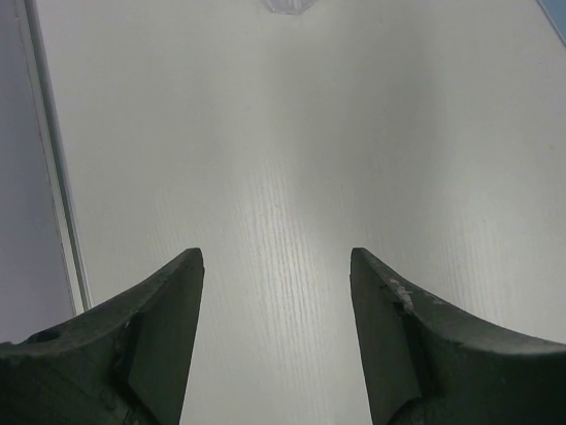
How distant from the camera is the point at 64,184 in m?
0.401

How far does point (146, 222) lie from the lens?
378 mm

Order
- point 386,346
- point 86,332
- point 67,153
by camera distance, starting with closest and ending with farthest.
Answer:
point 86,332 → point 386,346 → point 67,153

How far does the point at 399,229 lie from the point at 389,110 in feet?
0.341

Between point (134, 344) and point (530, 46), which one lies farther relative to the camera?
point (530, 46)

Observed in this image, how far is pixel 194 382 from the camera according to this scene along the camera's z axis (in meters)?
0.391

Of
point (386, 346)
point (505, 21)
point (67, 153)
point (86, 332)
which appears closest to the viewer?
point (86, 332)

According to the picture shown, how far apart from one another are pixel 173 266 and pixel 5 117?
14.38 inches

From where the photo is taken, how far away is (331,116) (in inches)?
13.81

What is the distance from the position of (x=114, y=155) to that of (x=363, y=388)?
0.318m

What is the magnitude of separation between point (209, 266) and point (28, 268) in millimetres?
180

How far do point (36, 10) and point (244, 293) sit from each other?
12.97 inches

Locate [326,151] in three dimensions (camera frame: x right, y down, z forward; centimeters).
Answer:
(3.8, -5.4, 35.5)

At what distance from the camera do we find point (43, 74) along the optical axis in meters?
0.382

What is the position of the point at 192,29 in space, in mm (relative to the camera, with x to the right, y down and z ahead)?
(-81, -164, 354)

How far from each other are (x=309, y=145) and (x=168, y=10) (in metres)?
0.176

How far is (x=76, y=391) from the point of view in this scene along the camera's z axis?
0.057 metres

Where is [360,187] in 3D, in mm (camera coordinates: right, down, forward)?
(68, -22, 355)

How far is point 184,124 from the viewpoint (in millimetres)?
365

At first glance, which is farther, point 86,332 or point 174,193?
point 174,193

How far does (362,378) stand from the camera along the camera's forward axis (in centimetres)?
37.5

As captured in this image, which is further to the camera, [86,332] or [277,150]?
[277,150]

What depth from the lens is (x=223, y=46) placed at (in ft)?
1.160
